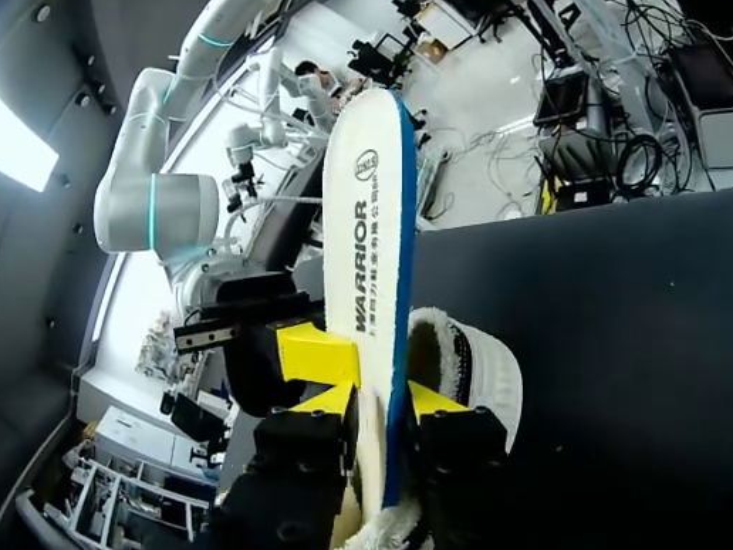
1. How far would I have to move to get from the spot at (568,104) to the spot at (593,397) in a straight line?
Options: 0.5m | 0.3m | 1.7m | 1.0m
1.0m
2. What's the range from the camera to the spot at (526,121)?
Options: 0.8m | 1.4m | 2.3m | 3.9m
1.4m
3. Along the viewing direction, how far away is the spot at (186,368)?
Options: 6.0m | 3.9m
3.9m
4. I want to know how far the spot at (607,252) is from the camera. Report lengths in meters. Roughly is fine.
0.1m
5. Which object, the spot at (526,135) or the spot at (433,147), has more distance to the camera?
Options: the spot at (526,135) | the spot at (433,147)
the spot at (433,147)
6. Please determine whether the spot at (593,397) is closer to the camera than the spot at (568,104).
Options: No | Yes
Yes
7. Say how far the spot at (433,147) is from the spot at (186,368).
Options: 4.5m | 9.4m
4.5m
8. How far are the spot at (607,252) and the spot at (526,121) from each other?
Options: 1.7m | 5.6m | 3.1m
1.7m
